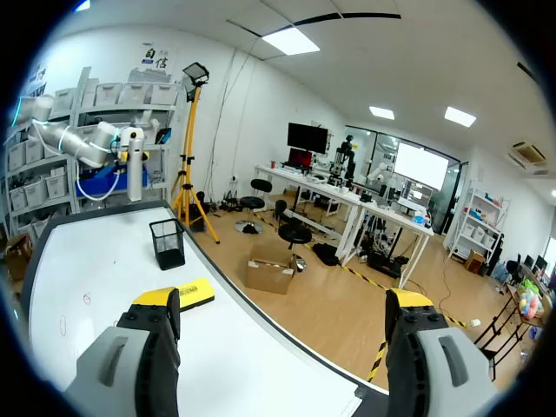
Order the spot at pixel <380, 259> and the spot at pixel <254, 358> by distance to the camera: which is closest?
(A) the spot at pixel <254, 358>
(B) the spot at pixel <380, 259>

A

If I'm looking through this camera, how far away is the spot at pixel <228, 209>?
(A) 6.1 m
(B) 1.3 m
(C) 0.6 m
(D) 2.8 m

D

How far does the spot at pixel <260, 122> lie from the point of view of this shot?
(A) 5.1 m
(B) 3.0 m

B

